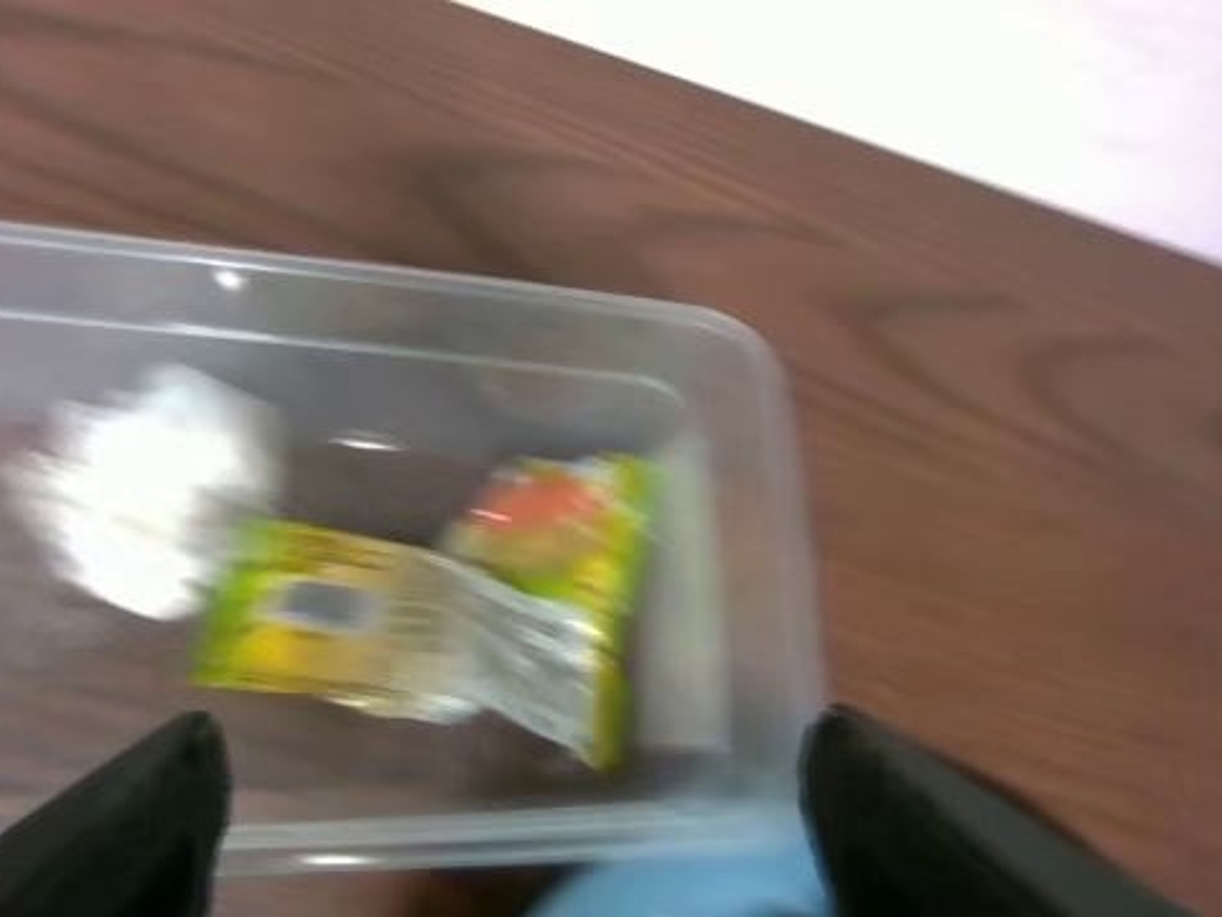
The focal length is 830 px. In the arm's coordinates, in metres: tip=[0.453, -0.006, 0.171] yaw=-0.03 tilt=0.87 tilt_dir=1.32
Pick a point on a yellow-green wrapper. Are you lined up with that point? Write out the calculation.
Yellow-green wrapper: at (436, 599)
Spot straight below the gripper: (368, 774)
Gap right in the picture ≈ 0.015 m
Gap up in the picture ≈ 0.050 m
Picture right, in the arm's axes = (cos(yaw), sin(yaw)) = (cos(-0.03), sin(-0.03)) = (1.000, -0.030)
Picture up, in the arm's axes = (-sin(yaw), cos(yaw)) = (0.030, 1.000)
Move = gap right × picture right + gap up × picture up = 0.015 × (1.000, -0.030) + 0.050 × (0.030, 1.000) = (0.017, 0.050) m
Target = tip + move = (0.453, -0.006) + (0.017, 0.050) = (0.470, 0.044) m
Distance to move = √(0.017² + 0.050²) = 0.053 m
Lined up (within 0.02 m)? 0.053 ≥ 0.02, so no
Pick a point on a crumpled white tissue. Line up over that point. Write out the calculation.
Crumpled white tissue: at (146, 485)
Spot straight below the gripper: (368, 774)
Gap right in the picture ≈ -0.073 m
Gap up in the picture ≈ 0.081 m
Picture right, in the arm's axes = (cos(yaw), sin(yaw)) = (cos(-0.03), sin(-0.03)) = (1.000, -0.030)
Picture up, in the arm's axes = (-sin(yaw), cos(yaw)) = (0.030, 1.000)
Move = gap right × picture right + gap up × picture up = -0.073 × (1.000, -0.030) + 0.081 × (0.030, 1.000) = (-0.071, 0.083) m
Target = tip + move = (0.453, -0.006) + (-0.071, 0.083) = (0.382, 0.077) m
Distance to move = √((-0.071)² + 0.083²) = 0.109 m
Lined up before moving (within 0.02 m)? 0.109 ≥ 0.02, so no
